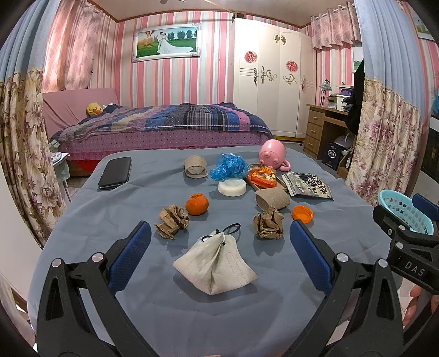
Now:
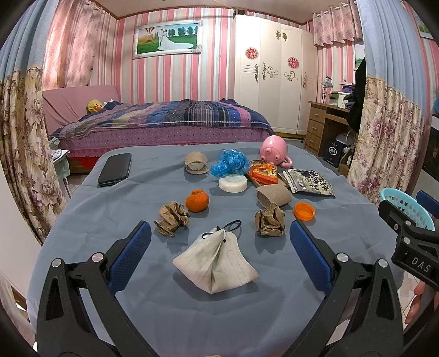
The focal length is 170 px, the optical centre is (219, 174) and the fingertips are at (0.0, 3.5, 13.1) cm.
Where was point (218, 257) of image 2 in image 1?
[218, 260]
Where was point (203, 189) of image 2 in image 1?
[203, 192]
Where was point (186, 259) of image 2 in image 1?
[186, 261]
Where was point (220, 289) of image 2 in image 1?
[219, 290]
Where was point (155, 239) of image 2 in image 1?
[156, 241]
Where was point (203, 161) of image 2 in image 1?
[202, 165]
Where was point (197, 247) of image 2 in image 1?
[197, 249]
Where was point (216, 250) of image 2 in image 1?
[216, 253]
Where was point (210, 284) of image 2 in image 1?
[210, 286]
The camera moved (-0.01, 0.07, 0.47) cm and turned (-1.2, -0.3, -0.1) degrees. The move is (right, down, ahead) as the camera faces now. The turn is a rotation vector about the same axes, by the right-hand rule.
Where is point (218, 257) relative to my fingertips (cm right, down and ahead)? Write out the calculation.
Match in image 1: (218, 260)
Lens distortion: small
Without the rotation = (218, 260) rotated by (1.2, 0.3, 0.1) degrees = (219, 256)
Shift in x = 219 - 218 = 1 px, too small to triangulate
Depth by eye ≈ 18.0 cm
Right of the camera ≈ -0.1 cm
Down from the camera ≈ 9.6 cm
From the fingertips = (right, down, depth) - fingertips = (-0.1, 9.6, 18.0) - (0.0, 3.5, 13.1) = (-0.1, 6.1, 4.9) cm
Between the fingers? no
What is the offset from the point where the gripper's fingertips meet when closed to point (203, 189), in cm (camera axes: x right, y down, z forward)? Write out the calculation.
Match in image 1: (203, 192)
Lens distortion: small
Without the rotation = (203, 192) rotated by (1.2, 0.3, 0.1) degrees = (204, 188)
Shift in x = 204 - 203 = 1 px, too small to triangulate
Depth by eye ≈ 34.1 cm
Right of the camera = (x - centre x) * depth / focal length = (203 - 219) * 34.1 / 170 = -3.2 cm
Down from the camera = (y - centre y) * depth / focal length = (189 - 174) * 34.1 / 170 = 3.0 cm
From the fingertips = (right, down, depth) - fingertips = (-3.2, 3.0, 34.1) - (0.0, 3.5, 13.1) = (-3.2, -0.5, 21.0) cm
Between the fingers? no
